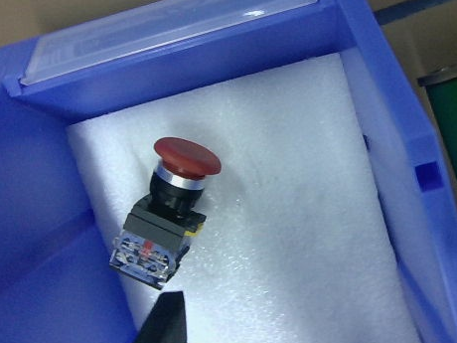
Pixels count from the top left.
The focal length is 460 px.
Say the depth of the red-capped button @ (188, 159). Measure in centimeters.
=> Maybe 24.0 cm.
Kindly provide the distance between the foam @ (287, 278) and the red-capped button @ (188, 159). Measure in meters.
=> Approximately 0.100 m.
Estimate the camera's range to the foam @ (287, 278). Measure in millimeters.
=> Around 281 mm.
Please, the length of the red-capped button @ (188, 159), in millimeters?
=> It comes to about 37 mm.
